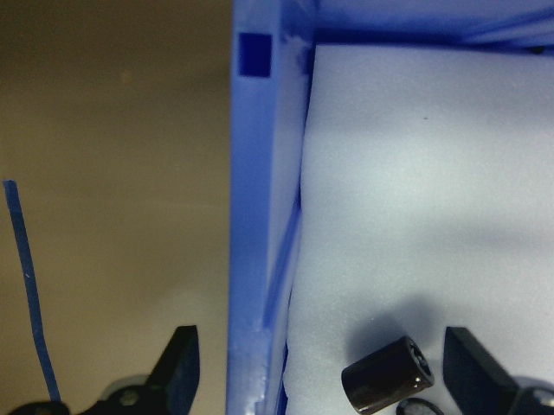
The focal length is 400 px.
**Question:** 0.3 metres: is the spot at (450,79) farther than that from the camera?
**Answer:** nope

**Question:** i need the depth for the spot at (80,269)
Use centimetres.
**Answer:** 28.5 centimetres

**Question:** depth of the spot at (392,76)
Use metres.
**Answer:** 0.196 metres

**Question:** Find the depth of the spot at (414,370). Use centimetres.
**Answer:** 21.7 centimetres

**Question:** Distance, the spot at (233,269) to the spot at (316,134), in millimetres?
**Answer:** 111 millimetres

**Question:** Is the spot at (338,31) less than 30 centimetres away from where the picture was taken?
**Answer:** yep

